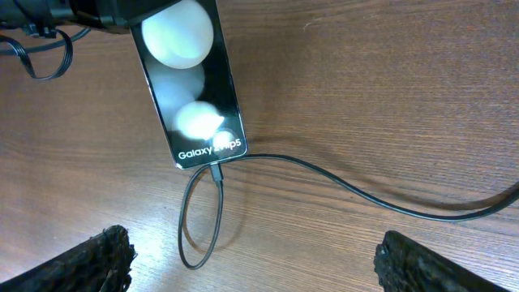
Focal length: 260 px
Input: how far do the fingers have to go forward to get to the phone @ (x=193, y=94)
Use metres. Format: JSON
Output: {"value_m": 0.143}
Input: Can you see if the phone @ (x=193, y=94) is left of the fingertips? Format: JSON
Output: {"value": true}
